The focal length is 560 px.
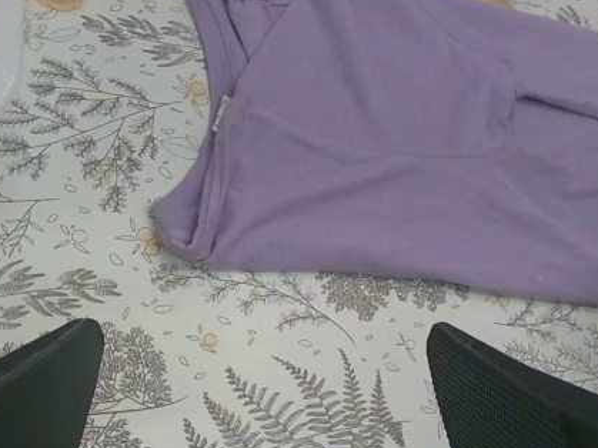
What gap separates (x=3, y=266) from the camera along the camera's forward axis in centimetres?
28.9

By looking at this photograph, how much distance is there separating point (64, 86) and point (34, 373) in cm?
27.3

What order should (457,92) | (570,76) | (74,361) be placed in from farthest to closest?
(570,76) → (457,92) → (74,361)

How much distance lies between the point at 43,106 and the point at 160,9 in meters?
0.107

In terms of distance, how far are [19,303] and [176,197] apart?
10.5 cm

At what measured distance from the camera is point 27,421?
3.98 inches

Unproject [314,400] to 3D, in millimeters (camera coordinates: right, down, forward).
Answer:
(9, 104, 325)

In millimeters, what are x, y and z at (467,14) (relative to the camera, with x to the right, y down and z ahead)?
(136, -168, 473)

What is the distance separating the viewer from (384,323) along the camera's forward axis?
35.9 centimetres

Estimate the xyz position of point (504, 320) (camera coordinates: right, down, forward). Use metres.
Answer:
(0.143, 0.067, 0.393)

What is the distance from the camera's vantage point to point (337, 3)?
429 millimetres

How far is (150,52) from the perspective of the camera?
36.6cm

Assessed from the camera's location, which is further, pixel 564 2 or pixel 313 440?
pixel 564 2

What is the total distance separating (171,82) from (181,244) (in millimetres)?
114

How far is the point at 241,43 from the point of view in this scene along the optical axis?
393mm

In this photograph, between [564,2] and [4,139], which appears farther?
[564,2]

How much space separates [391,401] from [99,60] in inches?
11.02

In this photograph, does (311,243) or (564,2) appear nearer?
(311,243)

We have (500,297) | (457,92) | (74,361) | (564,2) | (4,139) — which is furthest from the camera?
(564,2)

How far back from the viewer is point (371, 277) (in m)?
0.367

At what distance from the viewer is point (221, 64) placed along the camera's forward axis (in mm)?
380

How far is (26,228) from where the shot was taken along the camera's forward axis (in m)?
0.300

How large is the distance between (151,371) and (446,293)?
0.202 metres
